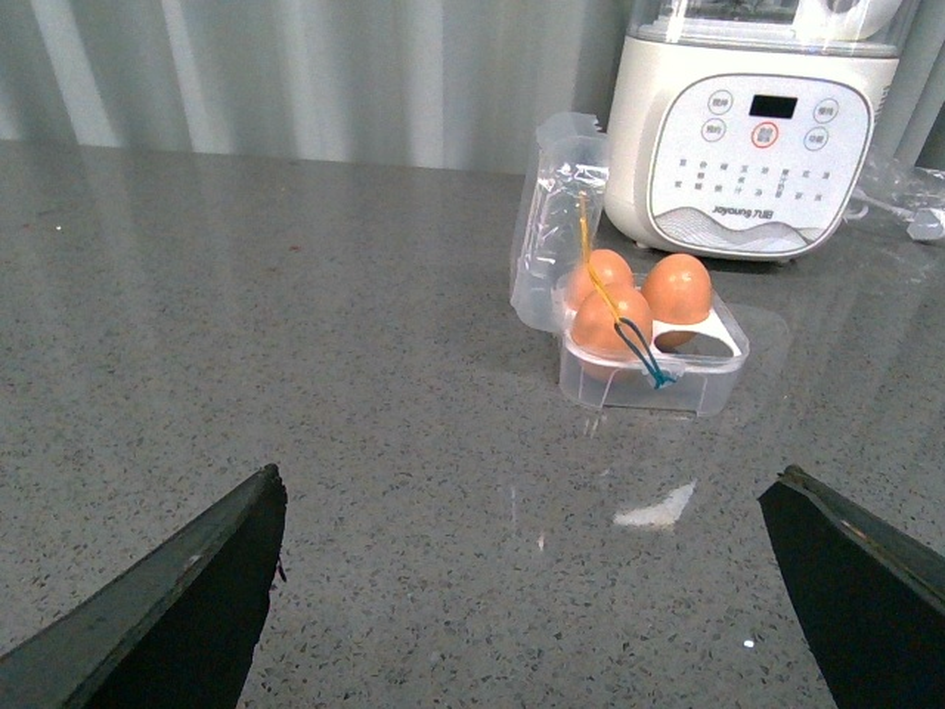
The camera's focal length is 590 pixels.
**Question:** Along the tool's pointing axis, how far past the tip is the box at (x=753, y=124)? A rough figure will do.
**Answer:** 38 centimeters ahead.

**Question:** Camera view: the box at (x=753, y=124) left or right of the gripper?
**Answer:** Right!

